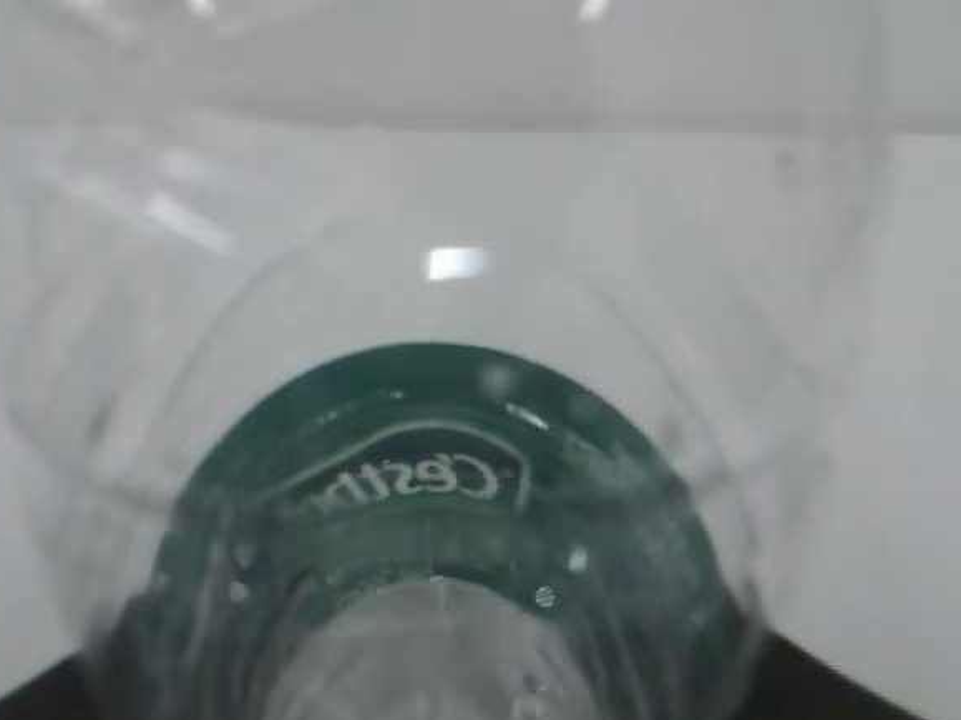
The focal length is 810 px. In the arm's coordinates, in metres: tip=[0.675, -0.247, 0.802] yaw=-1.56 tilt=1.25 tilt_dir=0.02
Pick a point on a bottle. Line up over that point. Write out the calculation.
Bottle: pixel (490, 211)
Spot straight below the gripper: (425, 676)
Offset right in the picture ≈ 0.027 m
Offset up in the picture ≈ 0.197 m
Picture right, in the arm's axes = (cos(yaw), sin(yaw)) = (cos(-1.56), sin(-1.56)) = (0.011, -1.000)
Picture up, in the arm's axes = (-sin(yaw), cos(yaw)) = (1.000, 0.011)
Move = offset right × picture right + offset up × picture up = 0.027 × (0.011, -1.000) + 0.197 × (1.000, 0.011) = (0.197, -0.025) m
New position = tip + move = (0.675, -0.247) + (0.197, -0.025) = (0.872, -0.272) m
Length of the move = √(0.197² + (-0.025)²) = 0.199 m
Already lined up (within 0.02 m)? 0.199 ≥ 0.02, so no
